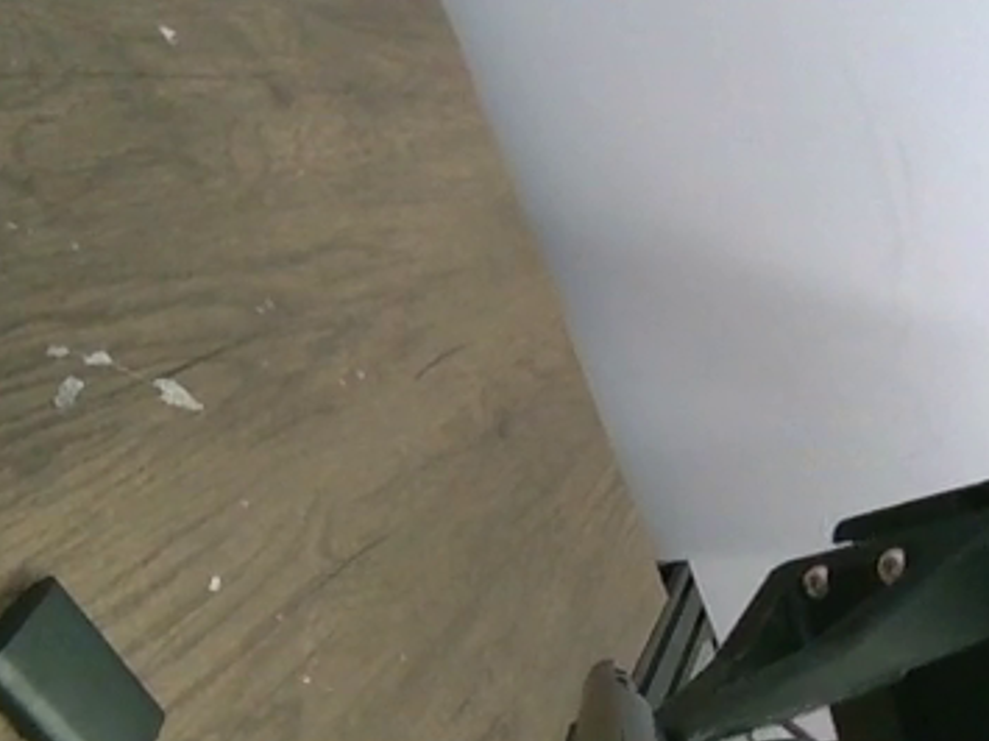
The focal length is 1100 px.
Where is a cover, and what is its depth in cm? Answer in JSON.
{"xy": [65, 689], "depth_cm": 31.8}
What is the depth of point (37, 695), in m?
0.309
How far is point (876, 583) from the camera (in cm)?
21.9
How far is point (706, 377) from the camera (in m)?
0.840
